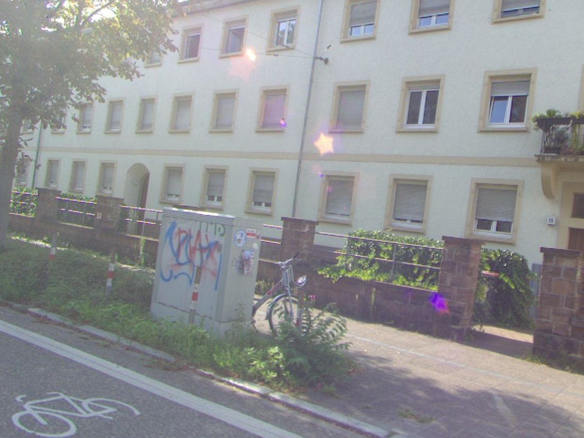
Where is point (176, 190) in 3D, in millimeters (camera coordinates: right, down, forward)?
(-4943, -1183, 23821)

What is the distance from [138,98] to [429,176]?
16.1 m

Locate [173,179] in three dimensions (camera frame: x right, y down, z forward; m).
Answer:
(-5.06, -1.65, 23.97)

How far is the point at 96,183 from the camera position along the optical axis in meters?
27.8

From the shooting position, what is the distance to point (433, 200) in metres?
15.3

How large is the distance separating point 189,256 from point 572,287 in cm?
533

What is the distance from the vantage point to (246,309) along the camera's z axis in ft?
21.6

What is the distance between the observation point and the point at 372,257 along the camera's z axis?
9.39m

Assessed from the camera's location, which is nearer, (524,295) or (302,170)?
(524,295)

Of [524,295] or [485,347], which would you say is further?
[524,295]

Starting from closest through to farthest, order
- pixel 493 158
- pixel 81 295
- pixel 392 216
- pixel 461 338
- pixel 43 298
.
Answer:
pixel 43 298, pixel 81 295, pixel 461 338, pixel 493 158, pixel 392 216

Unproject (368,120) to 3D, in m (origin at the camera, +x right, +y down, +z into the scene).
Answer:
(2.54, -3.13, 17.22)

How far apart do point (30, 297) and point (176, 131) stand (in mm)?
16928

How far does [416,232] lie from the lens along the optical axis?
50.8 ft

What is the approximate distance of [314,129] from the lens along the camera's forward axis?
18679mm

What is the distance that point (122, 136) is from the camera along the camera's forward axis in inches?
1053

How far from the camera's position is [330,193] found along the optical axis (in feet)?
59.4

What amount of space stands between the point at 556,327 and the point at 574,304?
42 cm

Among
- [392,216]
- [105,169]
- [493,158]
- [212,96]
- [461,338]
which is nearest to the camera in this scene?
[461,338]

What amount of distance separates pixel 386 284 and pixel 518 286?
3.40 meters

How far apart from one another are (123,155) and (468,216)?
1789cm

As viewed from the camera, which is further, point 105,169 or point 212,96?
point 105,169

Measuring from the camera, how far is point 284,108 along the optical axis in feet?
65.3
